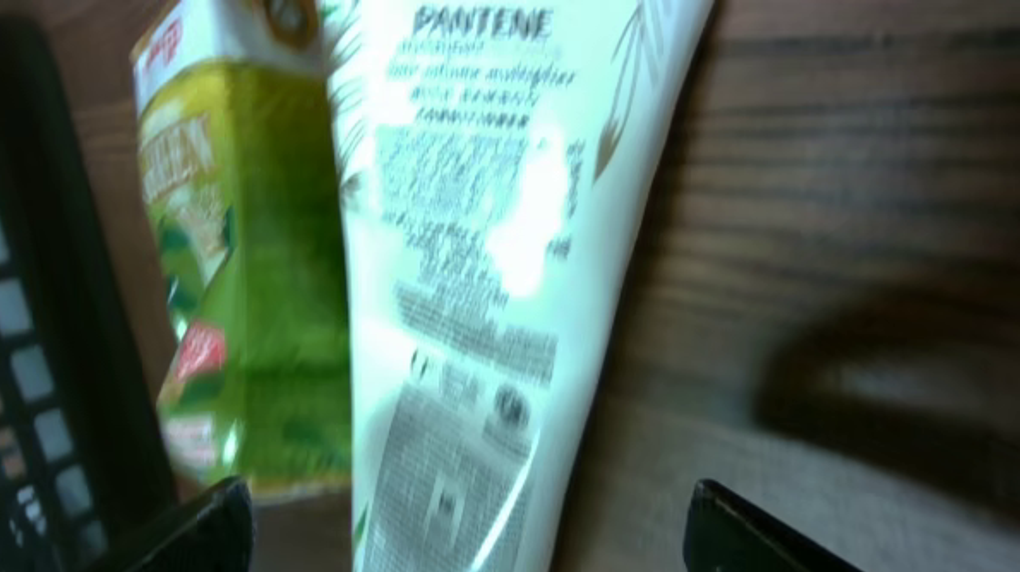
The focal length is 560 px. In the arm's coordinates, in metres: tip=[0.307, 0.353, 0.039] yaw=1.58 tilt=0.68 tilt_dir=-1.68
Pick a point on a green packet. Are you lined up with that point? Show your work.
Green packet: at (237, 153)
Spot straight below the gripper: (515, 467)
Gap right in the picture ≈ -0.072 m
Gap up in the picture ≈ 0.054 m
Picture right, in the arm's axes = (cos(yaw), sin(yaw)) = (cos(1.58), sin(1.58)) = (-0.009, 1.000)
Picture up, in the arm's axes = (-sin(yaw), cos(yaw)) = (-1.000, -0.009)
Move = gap right × picture right + gap up × picture up = -0.072 × (-0.009, 1.000) + 0.054 × (-1.000, -0.009) = (-0.053, -0.072) m
Goal = tip + move = (0.307, 0.353) + (-0.053, -0.072) = (0.254, 0.281) m
Length of the move = √((-0.053)² + (-0.072)²) = 0.089 m
Lined up (within 0.02 m)? 0.089 ≥ 0.02, so no
